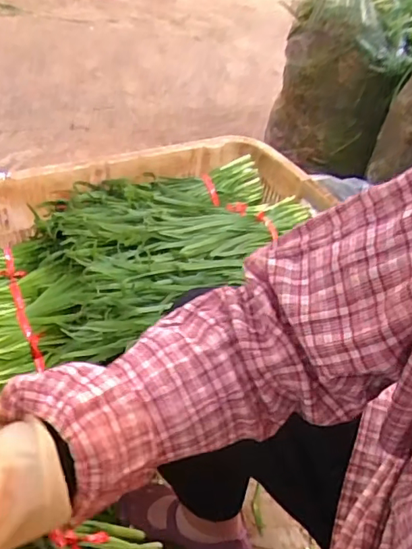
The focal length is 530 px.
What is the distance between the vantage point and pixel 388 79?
1346mm

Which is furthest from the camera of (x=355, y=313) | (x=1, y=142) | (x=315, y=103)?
(x=1, y=142)

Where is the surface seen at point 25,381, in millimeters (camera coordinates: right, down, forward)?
(-112, 66, 312)

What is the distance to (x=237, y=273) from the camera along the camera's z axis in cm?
77.1

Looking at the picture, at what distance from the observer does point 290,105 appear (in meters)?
1.437

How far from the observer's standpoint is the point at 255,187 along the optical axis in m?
1.034

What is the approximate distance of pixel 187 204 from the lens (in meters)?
0.950

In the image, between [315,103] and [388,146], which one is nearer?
[388,146]

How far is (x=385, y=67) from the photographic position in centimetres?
133.0

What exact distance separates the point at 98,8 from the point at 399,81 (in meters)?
1.655

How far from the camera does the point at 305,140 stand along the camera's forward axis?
1.456 m

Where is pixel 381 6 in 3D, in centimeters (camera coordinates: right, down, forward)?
(39.8, -60.7, 133.2)

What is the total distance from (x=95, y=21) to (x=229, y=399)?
7.758ft

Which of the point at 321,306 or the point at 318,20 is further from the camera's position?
the point at 318,20

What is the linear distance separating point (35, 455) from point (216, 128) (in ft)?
5.542

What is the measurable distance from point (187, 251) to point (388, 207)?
504 millimetres

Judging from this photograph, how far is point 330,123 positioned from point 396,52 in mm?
200

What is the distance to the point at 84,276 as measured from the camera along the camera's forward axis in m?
0.716

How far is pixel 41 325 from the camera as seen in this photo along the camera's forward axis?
0.758 m

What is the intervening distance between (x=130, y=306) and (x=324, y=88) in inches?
36.68

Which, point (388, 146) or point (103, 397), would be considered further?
point (388, 146)

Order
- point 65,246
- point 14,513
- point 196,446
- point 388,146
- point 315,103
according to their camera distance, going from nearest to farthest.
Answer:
point 14,513
point 196,446
point 65,246
point 388,146
point 315,103

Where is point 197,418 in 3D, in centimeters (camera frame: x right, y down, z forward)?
(-0.6, 9.2, 32.9)
